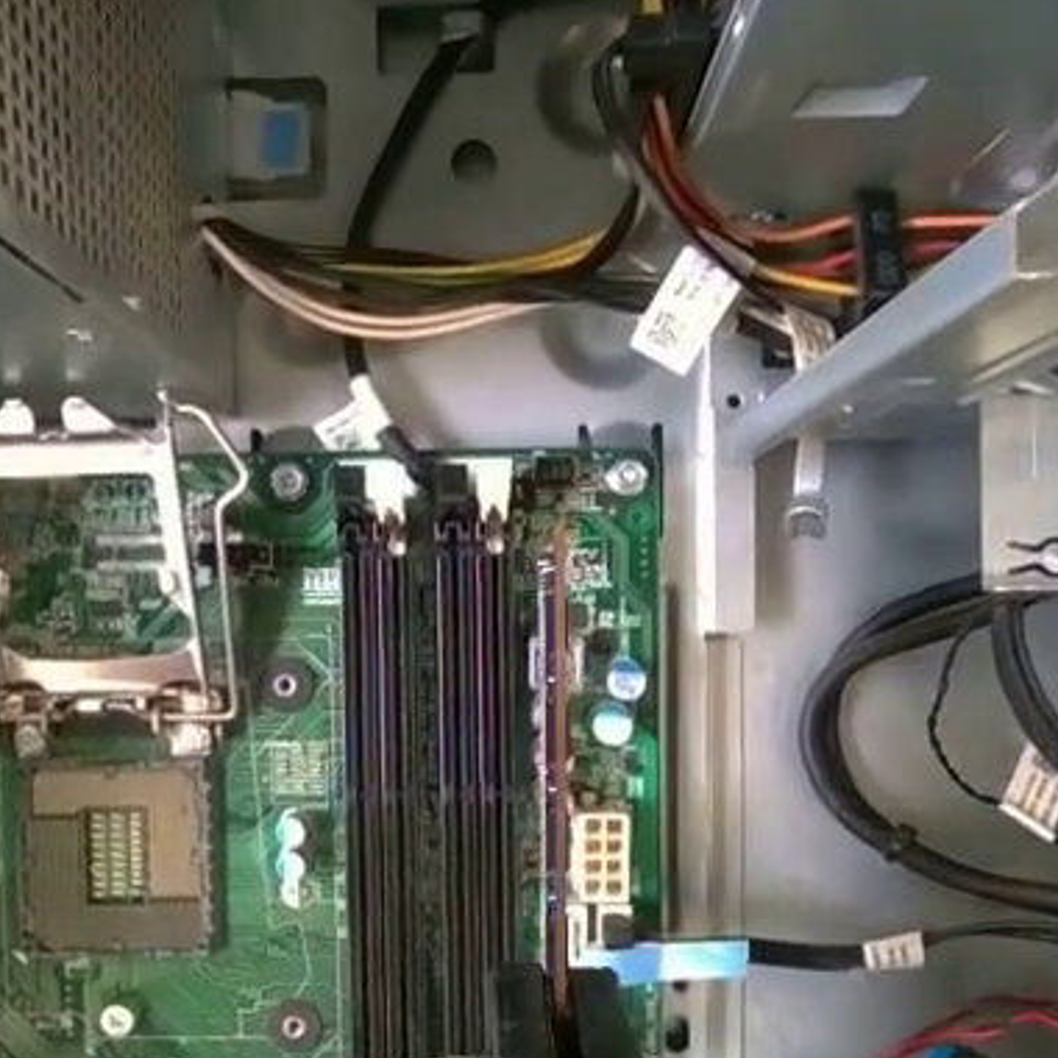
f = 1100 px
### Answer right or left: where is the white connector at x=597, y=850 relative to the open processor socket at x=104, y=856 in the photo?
Right.

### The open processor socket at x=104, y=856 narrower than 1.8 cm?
Nope.

